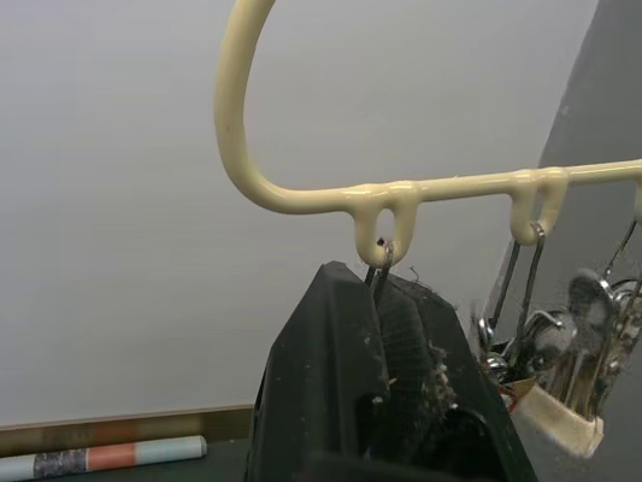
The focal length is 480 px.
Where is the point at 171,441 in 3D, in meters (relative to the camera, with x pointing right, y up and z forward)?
(-0.301, -0.404, 0.932)

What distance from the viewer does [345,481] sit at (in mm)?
50

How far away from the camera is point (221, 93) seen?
88 mm

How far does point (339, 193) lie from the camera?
0.352 feet

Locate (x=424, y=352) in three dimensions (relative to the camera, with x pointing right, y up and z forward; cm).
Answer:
(1.5, -1.7, 7.0)

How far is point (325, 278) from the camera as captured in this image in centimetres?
8.2

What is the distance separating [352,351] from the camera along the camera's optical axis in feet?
0.215

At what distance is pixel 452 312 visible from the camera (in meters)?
0.079

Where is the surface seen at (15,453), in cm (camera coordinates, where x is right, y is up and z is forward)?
(-57.4, -39.8, 86.2)

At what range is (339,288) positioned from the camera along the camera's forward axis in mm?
77

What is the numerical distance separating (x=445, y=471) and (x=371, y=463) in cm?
1.6

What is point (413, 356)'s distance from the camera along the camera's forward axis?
0.070 metres

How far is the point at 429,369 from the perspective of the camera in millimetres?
67

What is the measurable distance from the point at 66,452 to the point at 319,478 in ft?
3.409
